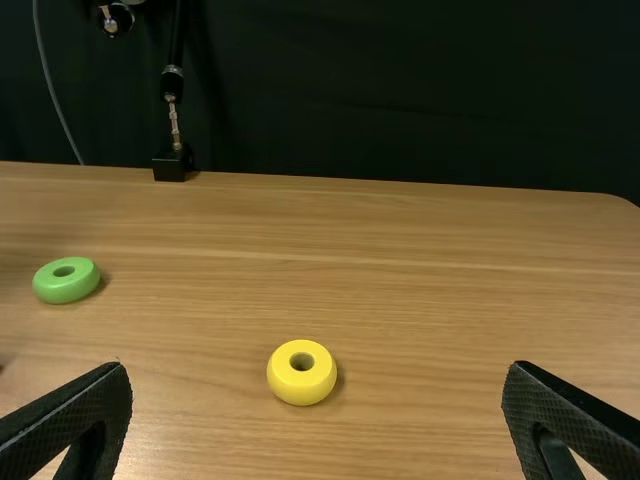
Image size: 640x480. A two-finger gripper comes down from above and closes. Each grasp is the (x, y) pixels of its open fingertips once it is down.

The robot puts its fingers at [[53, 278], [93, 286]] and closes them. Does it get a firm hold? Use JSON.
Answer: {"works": false, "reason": "too_narrow"}

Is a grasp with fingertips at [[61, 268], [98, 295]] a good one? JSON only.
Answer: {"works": true}

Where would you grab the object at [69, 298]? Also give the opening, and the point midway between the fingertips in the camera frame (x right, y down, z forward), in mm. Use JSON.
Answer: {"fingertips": [[22, 300], [112, 272]], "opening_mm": 74, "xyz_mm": [-225, 41, 356]}

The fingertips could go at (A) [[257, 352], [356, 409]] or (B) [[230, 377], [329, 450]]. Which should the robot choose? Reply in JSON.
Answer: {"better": "A", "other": "slips"}

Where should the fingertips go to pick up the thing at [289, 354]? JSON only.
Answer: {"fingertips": [[252, 378], [351, 381]]}

